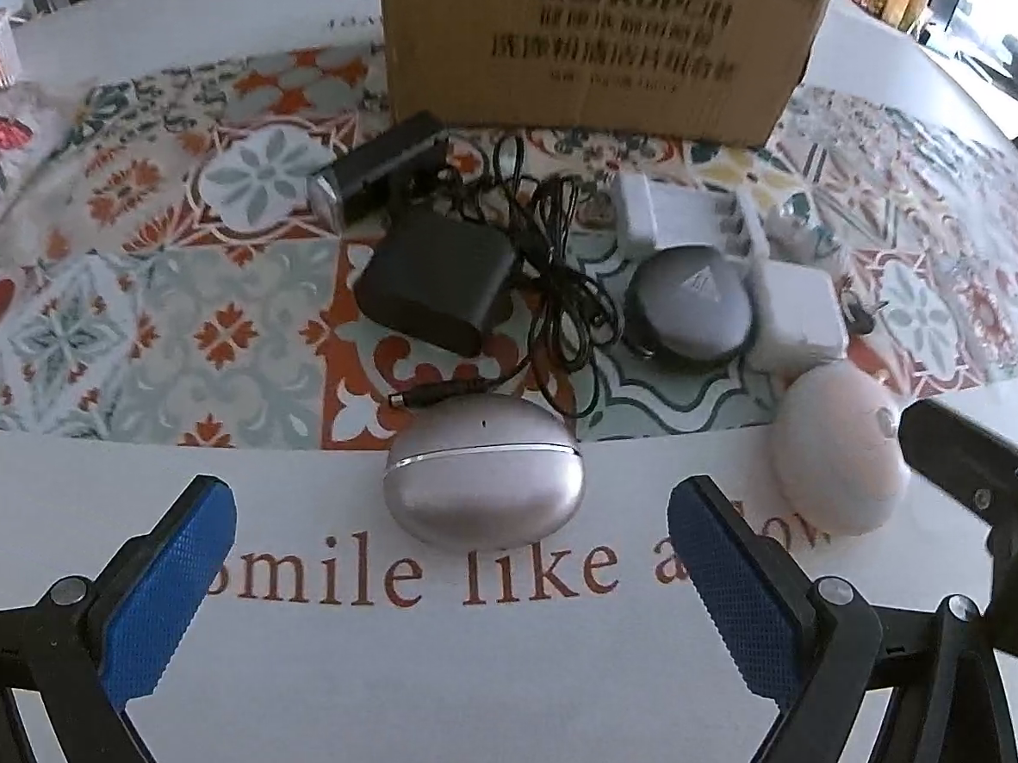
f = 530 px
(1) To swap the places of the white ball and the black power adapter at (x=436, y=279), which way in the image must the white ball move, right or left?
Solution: left
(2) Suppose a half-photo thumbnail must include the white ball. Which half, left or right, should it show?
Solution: right
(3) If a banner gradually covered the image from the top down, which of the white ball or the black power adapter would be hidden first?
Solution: the black power adapter
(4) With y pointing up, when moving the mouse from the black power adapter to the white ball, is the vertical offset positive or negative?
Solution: negative
